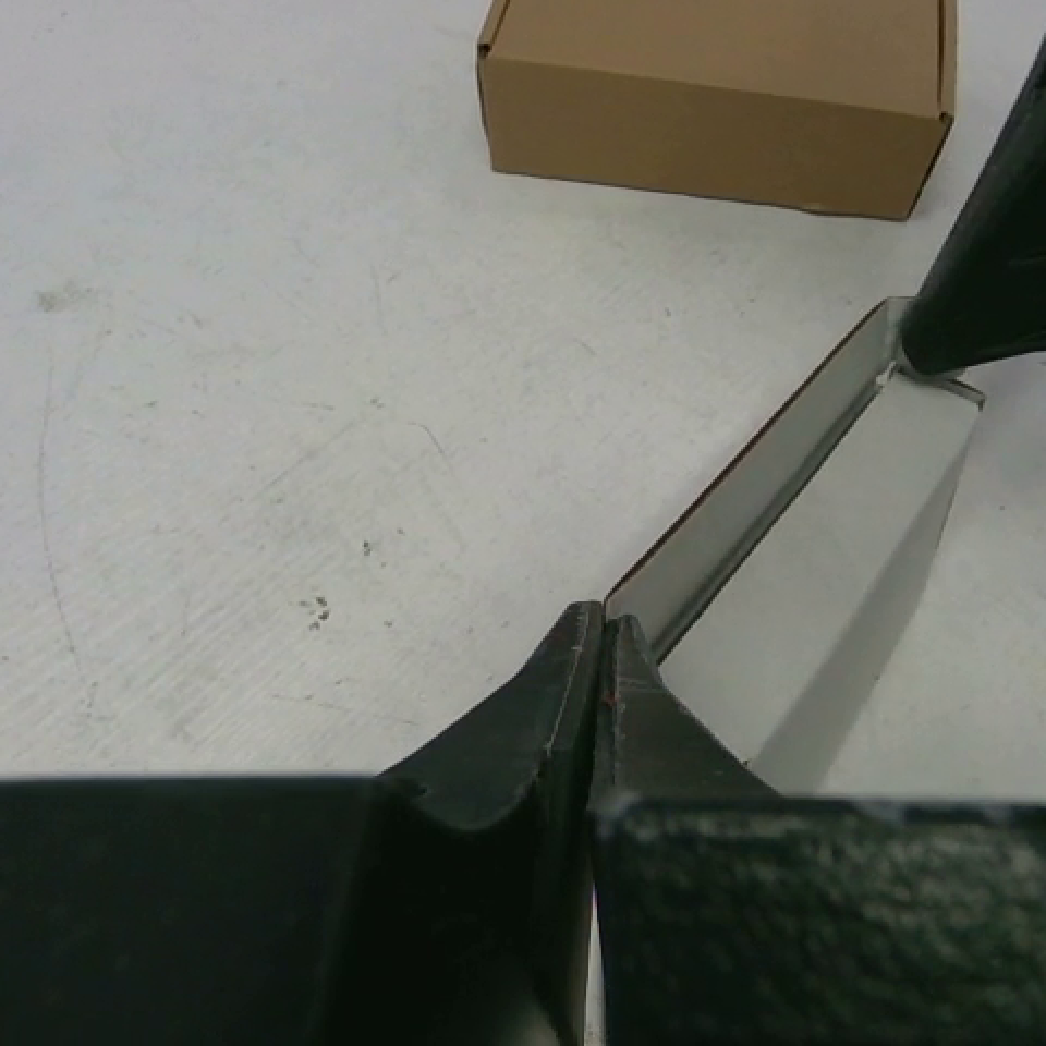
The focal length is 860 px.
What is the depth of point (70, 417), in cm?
30.1
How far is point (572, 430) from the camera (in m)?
0.306
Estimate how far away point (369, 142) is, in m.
0.366
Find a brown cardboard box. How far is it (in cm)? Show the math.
Pixel: (794, 103)
Opposite edges: (482, 108), (953, 108)
Size in the image = 953 - 482 = 471 px
Physical size ≈ 18.0 cm
Distance = focal length · physical size / size in the image = 860 · 18.0 / 471 = 32.9 cm
